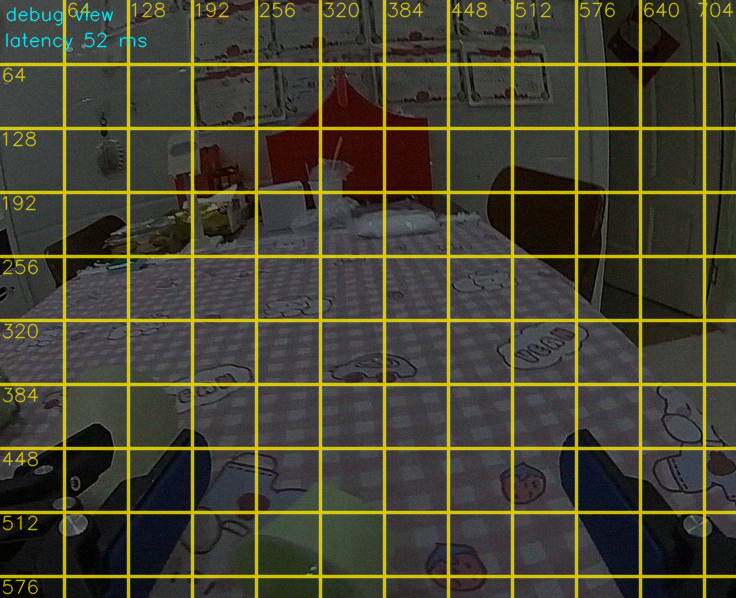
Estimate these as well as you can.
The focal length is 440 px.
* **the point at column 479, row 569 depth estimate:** 17.4cm
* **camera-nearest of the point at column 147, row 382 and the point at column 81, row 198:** the point at column 147, row 382
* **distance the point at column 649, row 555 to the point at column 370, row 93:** 131.5cm
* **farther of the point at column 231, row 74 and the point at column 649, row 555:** the point at column 231, row 74
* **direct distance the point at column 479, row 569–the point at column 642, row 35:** 238.1cm
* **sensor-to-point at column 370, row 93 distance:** 120.0cm
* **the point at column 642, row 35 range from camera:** 155.7cm
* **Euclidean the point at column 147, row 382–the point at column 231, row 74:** 119.3cm
